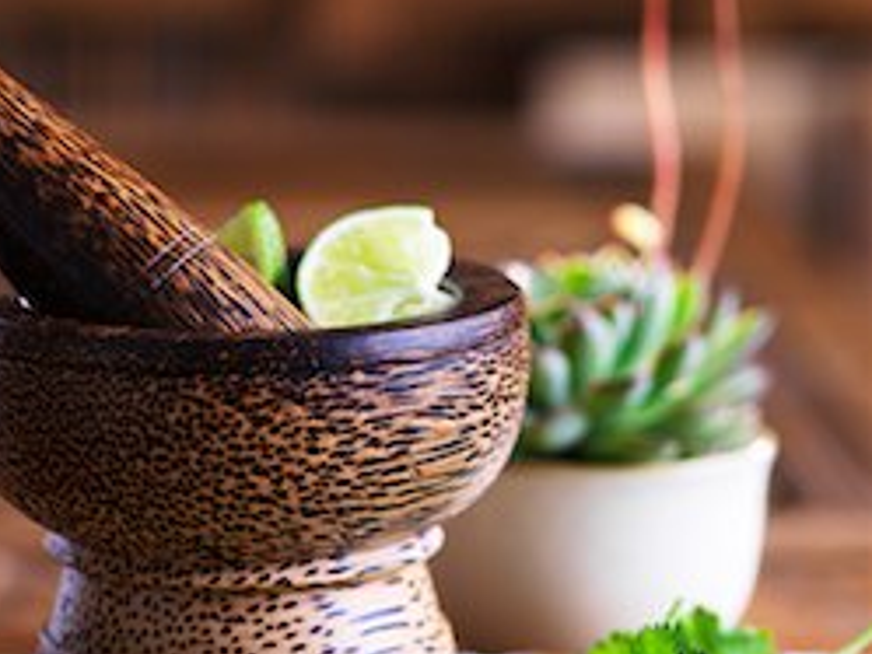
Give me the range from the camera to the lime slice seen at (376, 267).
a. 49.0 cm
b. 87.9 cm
b
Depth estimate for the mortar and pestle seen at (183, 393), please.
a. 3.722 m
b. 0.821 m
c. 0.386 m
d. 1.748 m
b
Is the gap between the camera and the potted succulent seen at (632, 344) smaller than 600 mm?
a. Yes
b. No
b
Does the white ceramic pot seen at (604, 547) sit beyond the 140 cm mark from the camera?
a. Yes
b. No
b
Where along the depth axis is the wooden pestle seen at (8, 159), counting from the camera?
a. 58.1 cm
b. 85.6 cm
b
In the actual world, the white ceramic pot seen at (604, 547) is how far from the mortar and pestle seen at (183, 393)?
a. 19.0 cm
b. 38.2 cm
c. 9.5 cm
a
